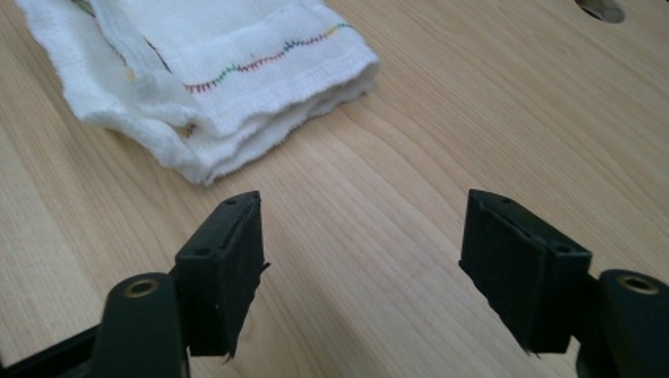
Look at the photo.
point [431, 54] range from camera (cm):
23.8
depth to point [190, 57] (cm):
17.3
deeper of point [278, 240] and point [540, 300]:
point [278, 240]
distant one of point [507, 347], point [441, 133]:
point [441, 133]
point [540, 300] ↔ point [287, 142] distance (cm):
14.0
point [190, 57]–point [278, 240] distance (cm):
10.3
point [287, 142] depth (cm):
18.2
